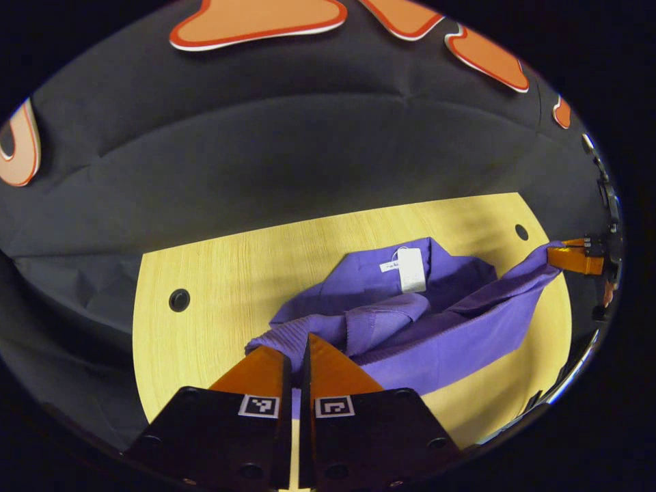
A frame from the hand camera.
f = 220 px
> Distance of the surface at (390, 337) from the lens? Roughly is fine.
17 centimeters
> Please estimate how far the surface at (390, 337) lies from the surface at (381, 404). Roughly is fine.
12 centimeters
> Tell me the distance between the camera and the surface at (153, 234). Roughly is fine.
29 centimeters
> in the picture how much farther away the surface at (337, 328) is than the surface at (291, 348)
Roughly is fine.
4 centimeters
